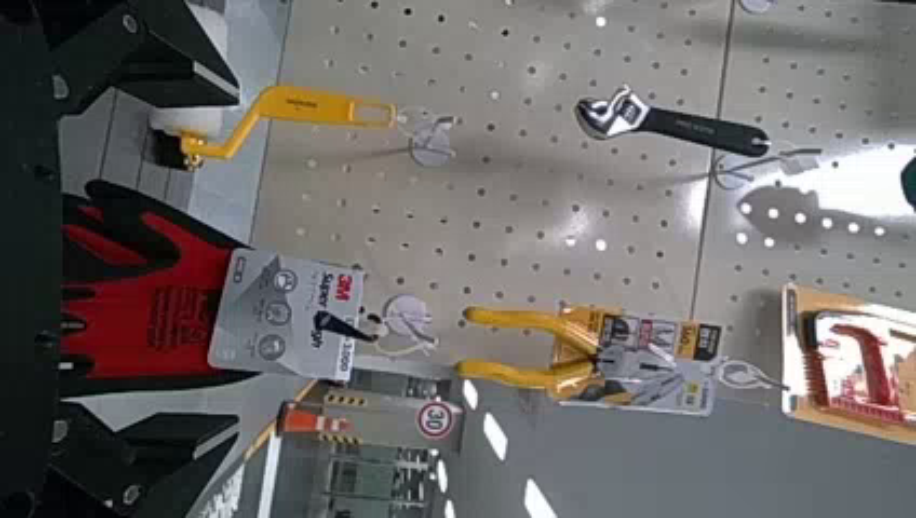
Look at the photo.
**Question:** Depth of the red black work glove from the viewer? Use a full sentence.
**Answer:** The depth at the red black work glove is 11.0 inches.

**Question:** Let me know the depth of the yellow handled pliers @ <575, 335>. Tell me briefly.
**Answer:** The depth of the yellow handled pliers @ <575, 335> is 12.8 inches.

